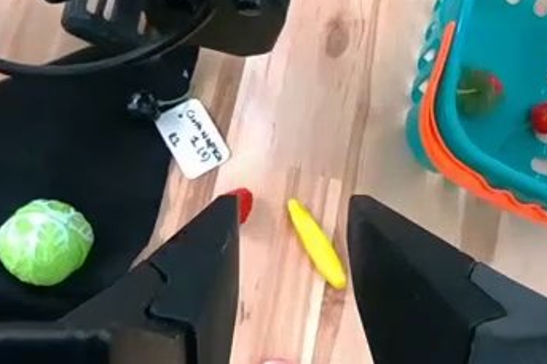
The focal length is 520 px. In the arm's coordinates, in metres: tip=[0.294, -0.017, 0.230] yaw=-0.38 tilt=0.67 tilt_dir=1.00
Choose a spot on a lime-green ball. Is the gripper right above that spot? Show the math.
Lime-green ball: pixel (43, 241)
Spot straight below the gripper: (218, 275)
Offset right in the picture ≈ -0.102 m
Offset up in the picture ≈ 0.015 m
Picture right, in the arm's axes = (cos(yaw), sin(yaw)) = (cos(-0.38), sin(-0.38)) = (0.929, -0.371)
Picture up, in the arm's axes = (-sin(yaw), cos(yaw)) = (0.371, 0.929)
Move = offset right · picture right + offset up · picture up = -0.102 · (0.929, -0.371) + 0.015 · (0.371, 0.929) = (-0.089, 0.052) m
Target = tip + move = (0.294, -0.017) + (-0.089, 0.052) = (0.205, 0.035) m
Distance to move = √((-0.089)² + 0.052²) = 0.103 m
Lined up (within 0.02 m)? 0.103 ≥ 0.02, so no
